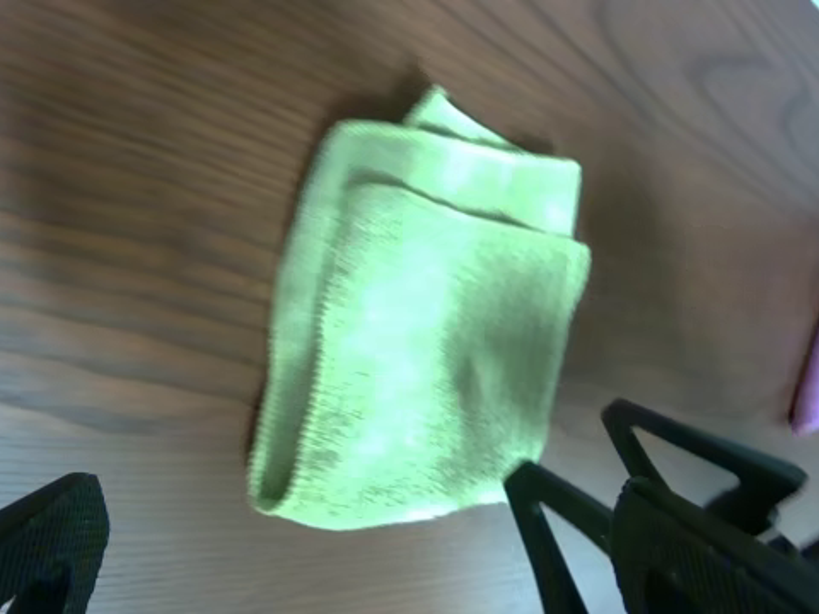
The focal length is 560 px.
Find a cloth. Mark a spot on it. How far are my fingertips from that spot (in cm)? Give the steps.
Where the fingertips would meet: at (347, 503), depth ≈ 9.5 cm
Cloth: at (434, 275), depth ≈ 25.0 cm
Ahead = object depth - fingertip depth = 25.0 - 9.5 = 15.5 cm
Right of the fingertips ≈ 3.7 cm
Down from the fingertips ≈ -4.8 cm
Distance = √(ahead² + right² + down²) = √(15.5² + 3.7² + (-4.8)²) = 16.6 cm
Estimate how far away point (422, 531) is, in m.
0.28
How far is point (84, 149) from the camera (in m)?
0.18
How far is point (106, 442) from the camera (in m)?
0.20
